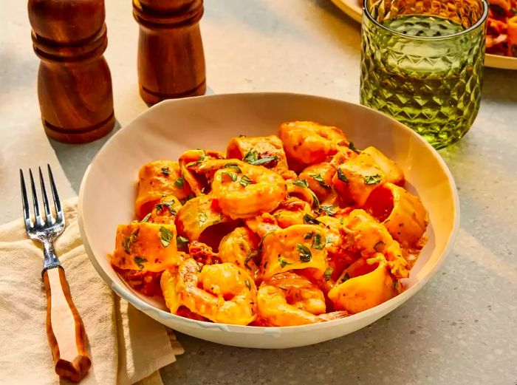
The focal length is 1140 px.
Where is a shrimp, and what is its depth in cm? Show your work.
Location: (285, 310)
Edges: (257, 303), (346, 315)
Size in pixels = √((346 − 257)² + (315 − 303)²) = 90 px
Real size ≈ 4.8 cm
Depth = focal length × real size / size in pixels = 1140 × 4.8 / 90 = 60.8 cm
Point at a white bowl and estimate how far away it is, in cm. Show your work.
Location: (214, 134)
Edges: (81, 188), (456, 199)
Size in pixels = √((456 − 81)² + (199 − 188)²) = 375 px
Real size ≈ 24.1 cm
Depth = focal length × real size / size in pixels = 1140 × 24.1 / 375 = 73.3 cm
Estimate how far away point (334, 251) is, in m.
0.644
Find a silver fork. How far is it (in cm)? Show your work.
Location: (55, 284)
Edges: (29, 169), (74, 380)
Size in pixels = √((74 − 29)² + (380 − 169)²) = 216 px
Real size ≈ 12.3 cm
Depth = focal length × real size / size in pixels = 1140 × 12.3 / 216 = 64.9 cm
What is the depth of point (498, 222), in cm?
74.2
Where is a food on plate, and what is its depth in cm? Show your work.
Location: (272, 230)
Edges: (117, 241), (427, 219)
Size in pixels = √((427 − 117)² + (241 − 219)²) = 311 px
Real size ≈ 17.9 cm
Depth = focal length × real size / size in pixels = 1140 × 17.9 / 311 = 65.6 cm
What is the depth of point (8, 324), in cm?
65.4
